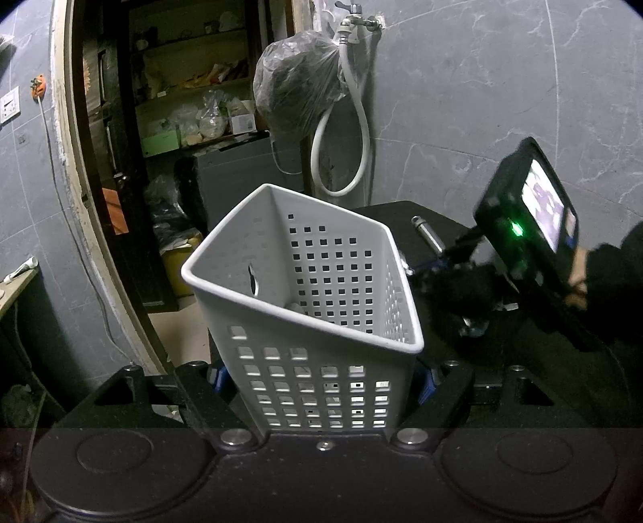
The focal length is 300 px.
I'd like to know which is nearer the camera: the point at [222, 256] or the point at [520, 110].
The point at [222, 256] is closer to the camera.
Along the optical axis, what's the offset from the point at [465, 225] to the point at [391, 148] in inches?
I'd say 6.4 in.
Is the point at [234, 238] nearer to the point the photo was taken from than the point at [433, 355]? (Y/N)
Y
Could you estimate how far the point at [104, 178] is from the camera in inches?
The point at [104, 178] sits about 47.5 in away.
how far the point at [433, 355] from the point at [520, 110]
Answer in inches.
About 15.3 in.
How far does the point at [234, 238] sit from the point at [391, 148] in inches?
Straight line: 26.9 in.
